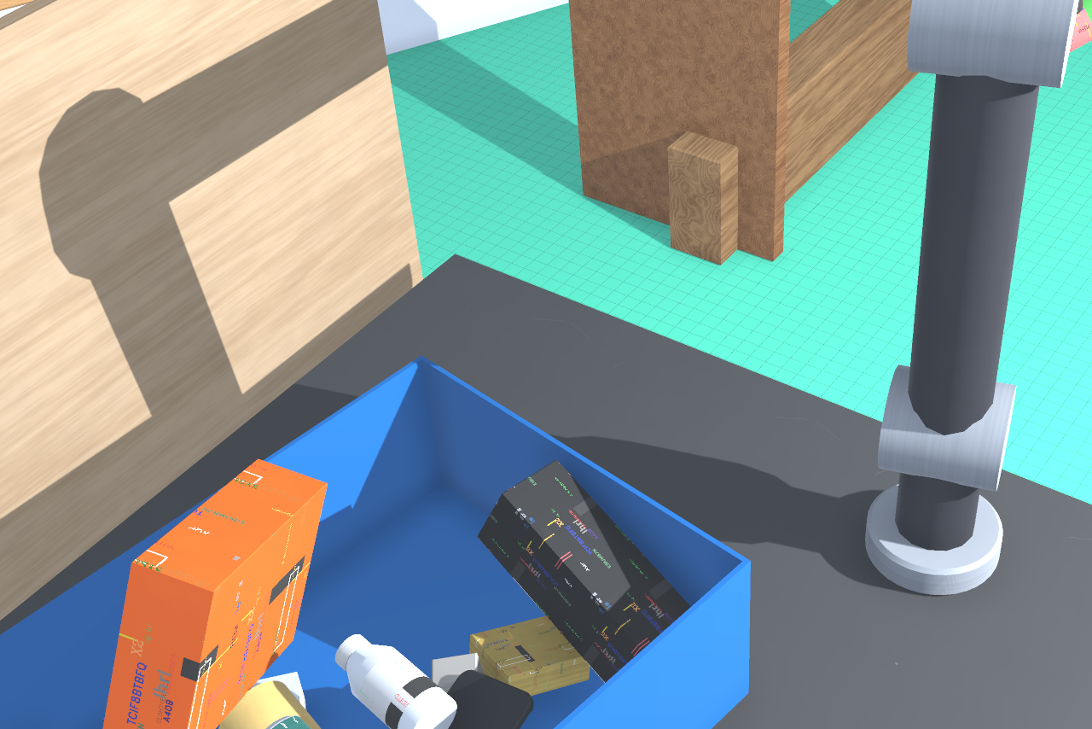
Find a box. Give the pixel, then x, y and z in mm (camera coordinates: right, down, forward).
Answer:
[580,568], at (29, 170, 1246)

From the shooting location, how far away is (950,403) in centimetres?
124.5

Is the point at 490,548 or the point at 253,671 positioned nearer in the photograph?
the point at 253,671

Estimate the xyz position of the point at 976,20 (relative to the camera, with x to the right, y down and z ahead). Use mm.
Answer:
(284, -227, 987)

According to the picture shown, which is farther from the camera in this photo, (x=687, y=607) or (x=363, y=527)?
(x=363, y=527)

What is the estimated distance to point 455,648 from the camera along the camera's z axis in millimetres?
1366

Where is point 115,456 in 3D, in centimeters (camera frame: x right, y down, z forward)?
(-45.8, 9.8, 159.5)

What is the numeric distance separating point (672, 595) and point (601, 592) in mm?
66

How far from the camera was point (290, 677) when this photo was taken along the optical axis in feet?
4.270

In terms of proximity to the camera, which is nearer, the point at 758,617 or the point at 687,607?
the point at 687,607

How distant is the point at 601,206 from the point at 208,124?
1.538 meters

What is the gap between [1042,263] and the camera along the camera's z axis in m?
2.752

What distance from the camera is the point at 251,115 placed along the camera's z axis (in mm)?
1584

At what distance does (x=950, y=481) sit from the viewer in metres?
1.310

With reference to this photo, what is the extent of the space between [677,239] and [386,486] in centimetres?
148.6

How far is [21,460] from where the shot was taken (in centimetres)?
149.1

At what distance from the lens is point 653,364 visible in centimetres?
165.2

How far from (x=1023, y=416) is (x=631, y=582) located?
4.559 ft
